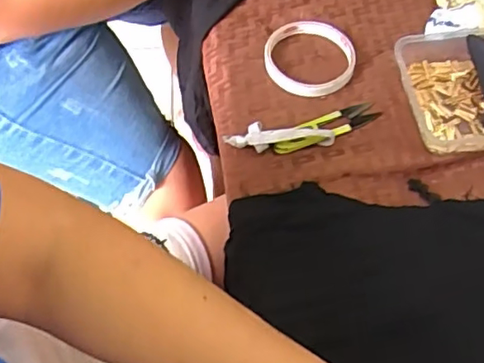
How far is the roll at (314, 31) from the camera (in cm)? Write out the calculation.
Edges: (264, 59), (356, 59)
True size ≈ 8.6 cm
Size in the image = 356 - 264 = 92 px
Focal length ≈ 570 px
Distance from the camera = focal length * true size / size in the image = 570 * 8.6 / 92 = 53.3 cm
